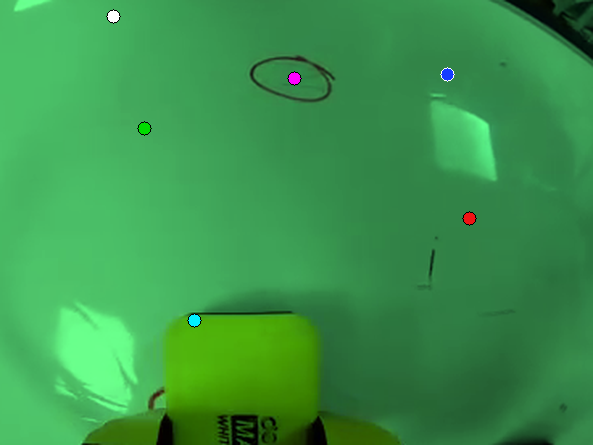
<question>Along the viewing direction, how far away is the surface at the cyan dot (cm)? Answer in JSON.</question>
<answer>{"value_cm": 9.3}</answer>
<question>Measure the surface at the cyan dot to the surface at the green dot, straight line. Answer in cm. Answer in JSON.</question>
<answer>{"value_cm": 10.0}</answer>
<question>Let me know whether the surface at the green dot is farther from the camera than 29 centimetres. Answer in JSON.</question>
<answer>{"value": false}</answer>
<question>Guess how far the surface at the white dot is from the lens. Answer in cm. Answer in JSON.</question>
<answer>{"value_cm": 16.3}</answer>
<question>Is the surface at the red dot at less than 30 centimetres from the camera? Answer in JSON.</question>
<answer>{"value": true}</answer>
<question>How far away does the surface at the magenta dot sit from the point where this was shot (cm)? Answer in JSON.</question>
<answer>{"value_cm": 16.0}</answer>
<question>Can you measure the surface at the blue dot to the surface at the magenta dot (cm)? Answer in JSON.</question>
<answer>{"value_cm": 9.3}</answer>
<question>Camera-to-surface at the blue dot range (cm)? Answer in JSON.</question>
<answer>{"value_cm": 17.5}</answer>
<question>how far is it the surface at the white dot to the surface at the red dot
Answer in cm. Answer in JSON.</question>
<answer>{"value_cm": 23.2}</answer>
